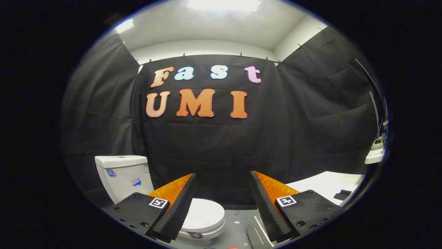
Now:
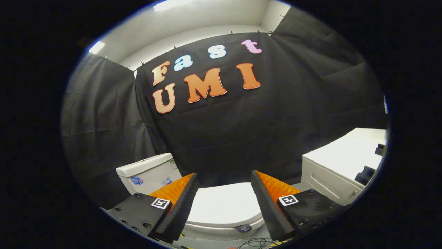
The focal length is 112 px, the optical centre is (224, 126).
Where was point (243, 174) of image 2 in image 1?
[207, 193]
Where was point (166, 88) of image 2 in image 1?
[161, 93]
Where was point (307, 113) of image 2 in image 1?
[285, 150]
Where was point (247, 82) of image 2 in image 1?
[235, 110]
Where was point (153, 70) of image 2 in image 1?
[156, 72]
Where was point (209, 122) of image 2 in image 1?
[188, 138]
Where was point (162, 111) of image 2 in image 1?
[150, 115]
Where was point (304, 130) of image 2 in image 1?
[277, 165]
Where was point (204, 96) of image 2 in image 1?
[192, 113]
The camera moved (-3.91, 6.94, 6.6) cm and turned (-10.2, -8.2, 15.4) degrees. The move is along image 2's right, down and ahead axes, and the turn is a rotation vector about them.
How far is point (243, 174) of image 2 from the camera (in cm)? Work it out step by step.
Same point in image 1: (207, 193)
Lens distortion: too large to triangulate
Depth by eye ≈ 121.9 cm
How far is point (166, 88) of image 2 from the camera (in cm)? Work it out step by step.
Same point in image 1: (161, 93)
Lens distortion: too large to triangulate
Depth by eye ≈ 125.6 cm
